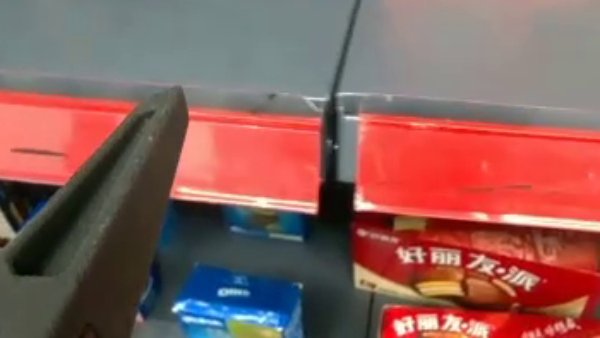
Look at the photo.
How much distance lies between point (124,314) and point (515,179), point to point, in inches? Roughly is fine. 6
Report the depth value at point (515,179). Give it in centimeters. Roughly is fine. 19
